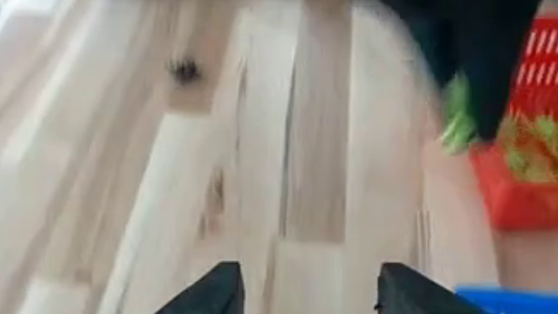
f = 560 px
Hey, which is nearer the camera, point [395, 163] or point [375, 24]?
point [395, 163]

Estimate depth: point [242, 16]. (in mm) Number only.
489

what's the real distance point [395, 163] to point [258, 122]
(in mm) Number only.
101

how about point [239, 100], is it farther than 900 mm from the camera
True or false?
False.

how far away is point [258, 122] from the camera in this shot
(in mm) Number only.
400

